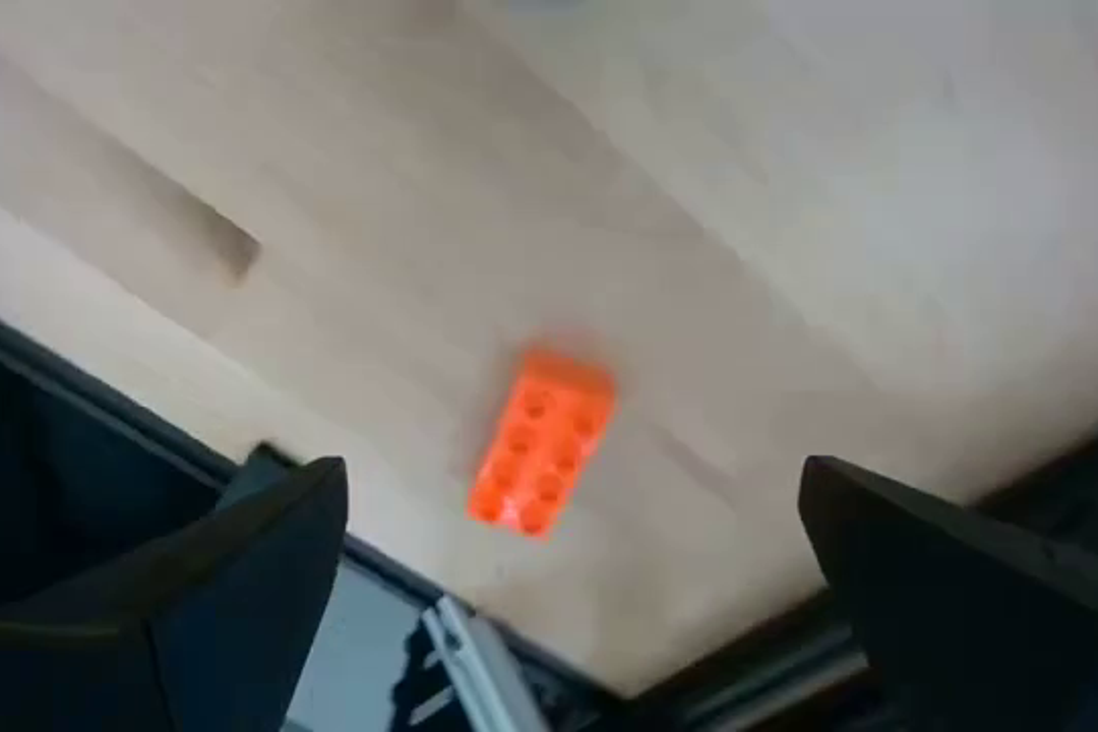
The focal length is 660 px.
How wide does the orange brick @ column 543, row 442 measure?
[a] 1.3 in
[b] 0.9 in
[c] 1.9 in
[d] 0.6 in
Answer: [a] 1.3 in
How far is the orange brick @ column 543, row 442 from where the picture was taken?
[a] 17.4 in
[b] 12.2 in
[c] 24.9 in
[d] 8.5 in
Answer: [d] 8.5 in
